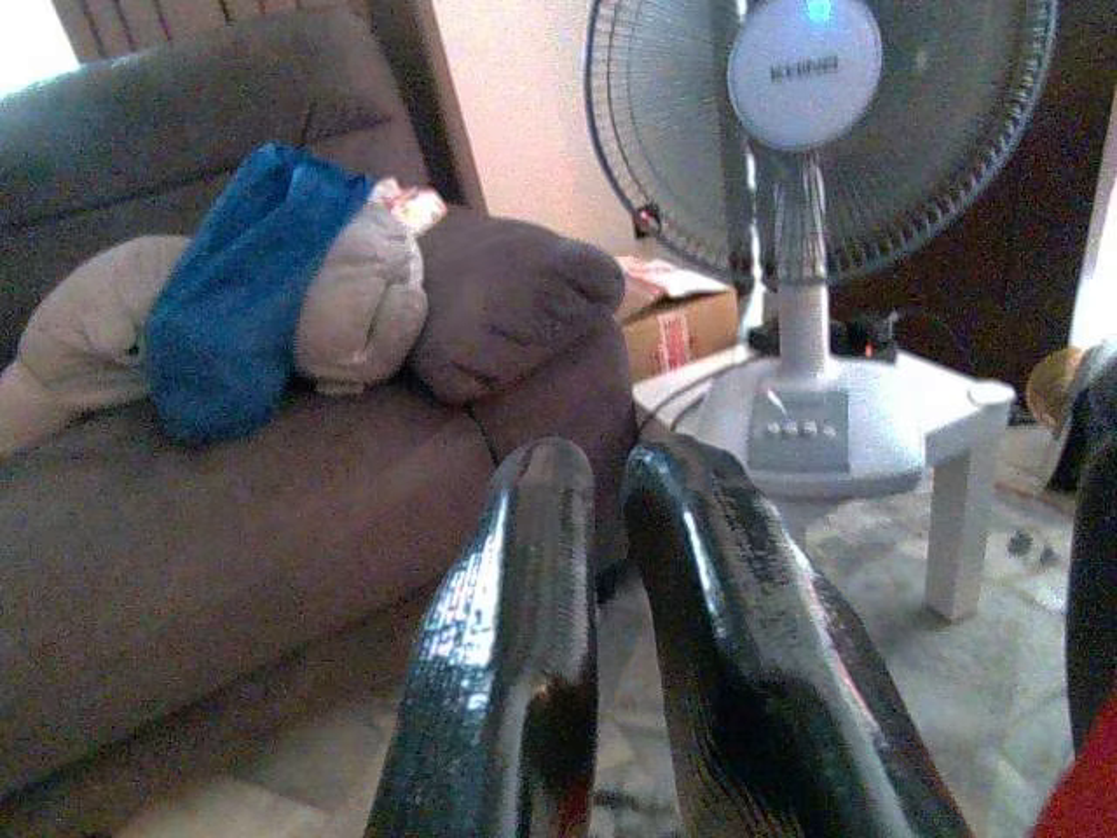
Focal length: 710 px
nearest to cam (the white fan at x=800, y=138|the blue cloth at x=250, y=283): the white fan
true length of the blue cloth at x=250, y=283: 38.6 centimeters
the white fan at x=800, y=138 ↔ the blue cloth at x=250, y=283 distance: 61.3 centimeters
